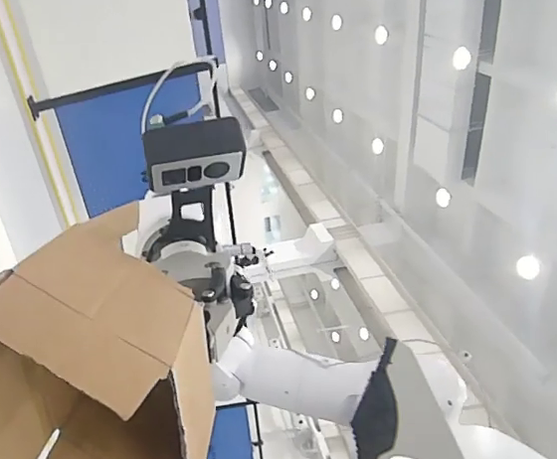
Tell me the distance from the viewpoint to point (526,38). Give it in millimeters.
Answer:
5129 mm
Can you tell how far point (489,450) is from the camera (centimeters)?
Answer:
50.0 cm
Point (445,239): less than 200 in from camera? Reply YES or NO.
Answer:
NO
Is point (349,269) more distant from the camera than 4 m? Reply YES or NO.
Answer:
YES
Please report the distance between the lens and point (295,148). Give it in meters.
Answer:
8.224 m
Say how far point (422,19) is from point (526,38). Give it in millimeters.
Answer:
1260 mm
